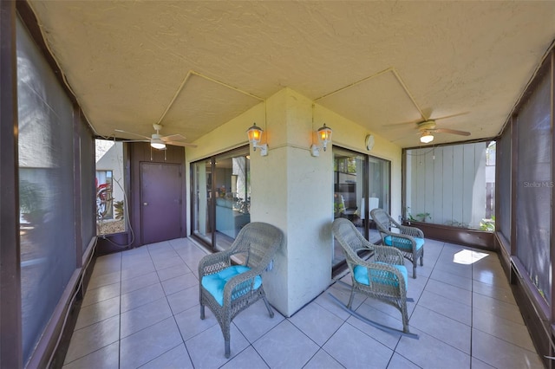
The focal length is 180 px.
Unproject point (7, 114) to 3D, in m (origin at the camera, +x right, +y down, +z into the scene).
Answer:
(-1.25, -0.32, 0.84)

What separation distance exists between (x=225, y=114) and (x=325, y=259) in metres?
2.38

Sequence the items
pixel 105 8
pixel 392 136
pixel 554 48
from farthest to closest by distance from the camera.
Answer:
pixel 392 136 → pixel 554 48 → pixel 105 8

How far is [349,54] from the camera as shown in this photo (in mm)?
1375

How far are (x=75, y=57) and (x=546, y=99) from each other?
12.4 ft

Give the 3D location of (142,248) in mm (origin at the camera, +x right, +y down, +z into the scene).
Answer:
(-2887, 1364, 3895)

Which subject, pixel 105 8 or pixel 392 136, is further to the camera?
pixel 392 136

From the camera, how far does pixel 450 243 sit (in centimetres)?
399

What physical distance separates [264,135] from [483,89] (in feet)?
7.54

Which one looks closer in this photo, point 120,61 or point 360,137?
point 120,61

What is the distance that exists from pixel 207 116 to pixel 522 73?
3285 millimetres

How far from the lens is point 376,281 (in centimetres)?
183

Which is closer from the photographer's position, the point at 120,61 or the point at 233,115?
the point at 120,61

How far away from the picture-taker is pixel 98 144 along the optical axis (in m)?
3.63

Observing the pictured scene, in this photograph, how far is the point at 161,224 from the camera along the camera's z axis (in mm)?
4262

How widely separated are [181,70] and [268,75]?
0.75 meters

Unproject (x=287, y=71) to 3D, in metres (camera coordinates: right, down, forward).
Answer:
(0.09, -0.98, 1.58)

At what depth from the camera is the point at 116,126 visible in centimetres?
295

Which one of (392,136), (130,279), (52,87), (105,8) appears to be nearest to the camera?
(105,8)

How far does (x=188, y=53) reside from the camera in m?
1.36

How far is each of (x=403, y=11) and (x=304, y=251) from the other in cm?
206

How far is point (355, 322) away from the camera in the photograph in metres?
1.82

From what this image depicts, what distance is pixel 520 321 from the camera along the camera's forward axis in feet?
5.89
